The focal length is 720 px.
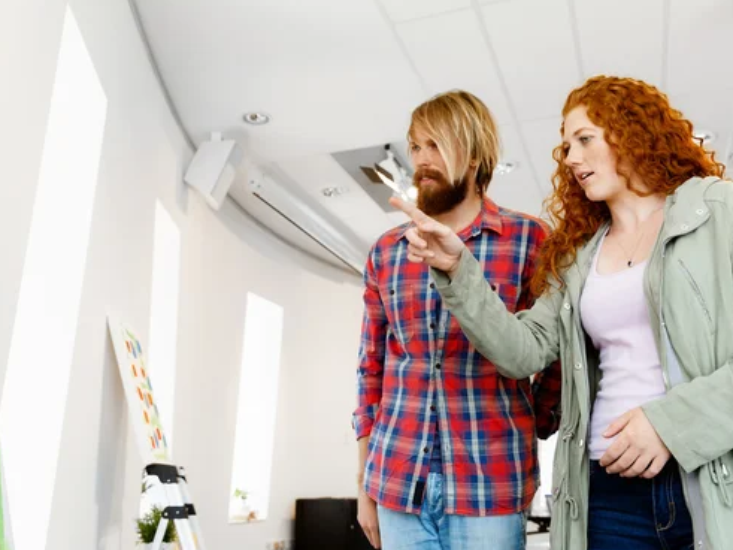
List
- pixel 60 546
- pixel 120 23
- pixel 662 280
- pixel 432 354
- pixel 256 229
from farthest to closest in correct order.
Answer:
pixel 256 229 → pixel 120 23 → pixel 60 546 → pixel 432 354 → pixel 662 280

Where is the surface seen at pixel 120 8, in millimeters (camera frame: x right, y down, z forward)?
(-955, -1033, 2789)

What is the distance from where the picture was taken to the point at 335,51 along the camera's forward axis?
3.34 meters

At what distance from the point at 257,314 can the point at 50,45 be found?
13.3 ft

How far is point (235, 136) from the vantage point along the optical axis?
13.7 ft

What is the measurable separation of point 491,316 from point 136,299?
2.20 m

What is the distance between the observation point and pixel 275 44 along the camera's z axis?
10.8 ft

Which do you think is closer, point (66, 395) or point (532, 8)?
point (66, 395)

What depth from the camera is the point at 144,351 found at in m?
3.16

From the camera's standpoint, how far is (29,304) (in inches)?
83.9

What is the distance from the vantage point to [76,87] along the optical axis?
2.44 meters

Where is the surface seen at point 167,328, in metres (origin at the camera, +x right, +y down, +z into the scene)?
(-1.05, 0.28, 3.78)

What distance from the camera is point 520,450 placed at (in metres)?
1.40

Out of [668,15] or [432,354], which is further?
[668,15]

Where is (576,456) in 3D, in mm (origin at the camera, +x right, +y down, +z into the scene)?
(348, 300, 1202)

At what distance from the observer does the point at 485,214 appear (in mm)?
1550

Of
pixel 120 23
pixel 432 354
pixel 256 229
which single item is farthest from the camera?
pixel 256 229

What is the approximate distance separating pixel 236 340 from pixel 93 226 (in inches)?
109

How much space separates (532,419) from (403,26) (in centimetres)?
220

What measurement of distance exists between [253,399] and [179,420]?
1.89 meters

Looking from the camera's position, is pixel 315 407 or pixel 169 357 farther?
pixel 315 407

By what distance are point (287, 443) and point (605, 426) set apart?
202 inches

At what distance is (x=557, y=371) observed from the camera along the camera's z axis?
1527 millimetres
